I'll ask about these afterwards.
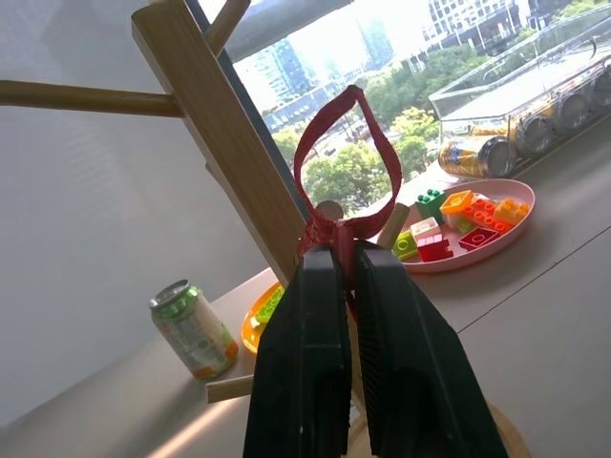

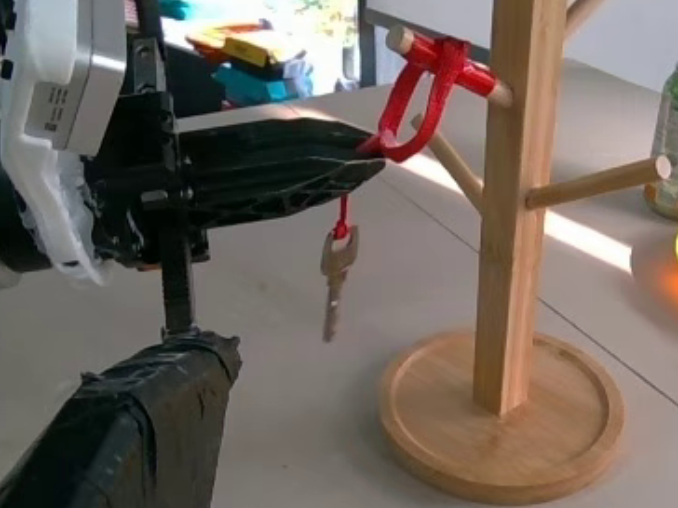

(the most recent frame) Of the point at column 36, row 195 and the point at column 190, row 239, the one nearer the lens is the point at column 36, row 195.
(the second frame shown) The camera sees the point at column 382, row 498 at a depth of 0.334 m.
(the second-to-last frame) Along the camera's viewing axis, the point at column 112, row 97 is 0.176 m out.
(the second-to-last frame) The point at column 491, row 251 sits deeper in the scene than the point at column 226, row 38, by 0.228 m.
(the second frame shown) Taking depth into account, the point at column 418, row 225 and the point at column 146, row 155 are 0.328 m apart.
